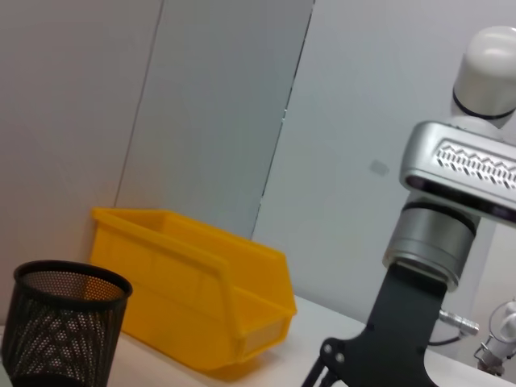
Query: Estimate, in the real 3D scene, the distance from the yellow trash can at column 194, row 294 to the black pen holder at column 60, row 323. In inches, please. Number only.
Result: 7.0
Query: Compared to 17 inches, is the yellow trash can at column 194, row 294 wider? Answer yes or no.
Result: no
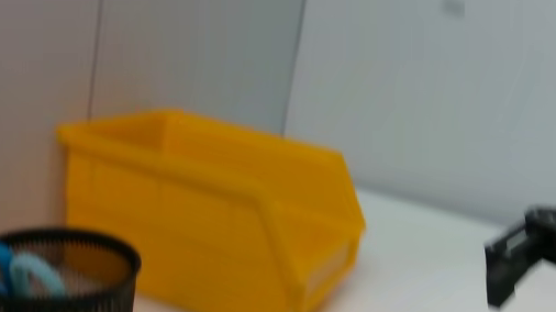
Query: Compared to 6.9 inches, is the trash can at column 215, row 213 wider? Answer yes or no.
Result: yes
